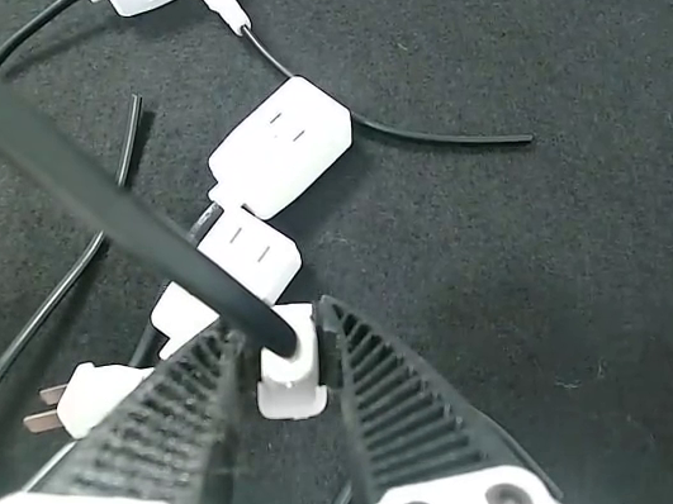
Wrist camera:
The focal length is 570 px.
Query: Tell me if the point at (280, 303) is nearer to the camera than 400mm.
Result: Yep.
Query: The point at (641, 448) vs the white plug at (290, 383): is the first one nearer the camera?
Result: Nope.
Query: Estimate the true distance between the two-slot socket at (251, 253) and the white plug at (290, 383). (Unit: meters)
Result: 0.077
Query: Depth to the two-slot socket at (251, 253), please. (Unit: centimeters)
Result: 18.6
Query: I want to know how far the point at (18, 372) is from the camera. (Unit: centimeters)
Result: 20.4
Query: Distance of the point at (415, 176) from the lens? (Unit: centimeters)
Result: 21.5
